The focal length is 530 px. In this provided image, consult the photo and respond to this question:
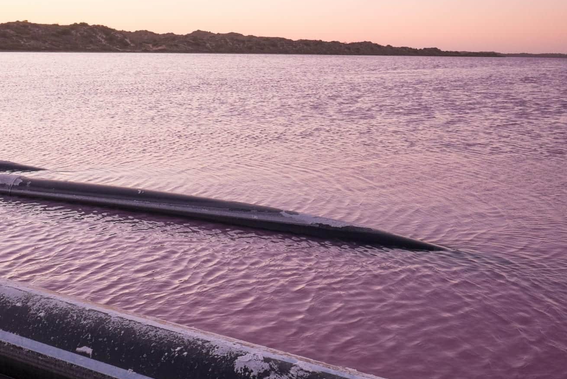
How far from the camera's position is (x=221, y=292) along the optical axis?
20.9 ft

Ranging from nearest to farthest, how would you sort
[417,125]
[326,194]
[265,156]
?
[326,194]
[265,156]
[417,125]

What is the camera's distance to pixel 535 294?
6800mm

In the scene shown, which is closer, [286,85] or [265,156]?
[265,156]

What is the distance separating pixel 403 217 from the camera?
1011cm

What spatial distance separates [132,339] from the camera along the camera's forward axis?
3.84 metres

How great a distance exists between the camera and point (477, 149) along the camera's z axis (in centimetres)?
1797

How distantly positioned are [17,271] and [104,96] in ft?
91.4

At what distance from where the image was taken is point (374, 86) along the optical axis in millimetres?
44988

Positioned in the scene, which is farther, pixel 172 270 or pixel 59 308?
pixel 172 270

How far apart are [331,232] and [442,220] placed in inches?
101

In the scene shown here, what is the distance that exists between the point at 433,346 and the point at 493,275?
239 centimetres

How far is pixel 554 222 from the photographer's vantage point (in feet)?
33.2

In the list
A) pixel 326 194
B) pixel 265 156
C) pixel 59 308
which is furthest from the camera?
pixel 265 156

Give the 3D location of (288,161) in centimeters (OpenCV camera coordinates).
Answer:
(10, -78, 1512)

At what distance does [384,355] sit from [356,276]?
6.70 feet

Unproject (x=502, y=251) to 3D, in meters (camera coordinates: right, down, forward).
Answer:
(3.25, 0.94, 8.36)

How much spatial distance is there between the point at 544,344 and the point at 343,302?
2040mm

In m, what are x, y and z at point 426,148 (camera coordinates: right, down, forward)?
(4.53, -1.26, 17.87)

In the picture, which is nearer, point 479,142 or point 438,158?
point 438,158

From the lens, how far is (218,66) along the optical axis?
260 ft

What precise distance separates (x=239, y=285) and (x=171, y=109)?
2171 cm

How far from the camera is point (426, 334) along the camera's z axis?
562 cm
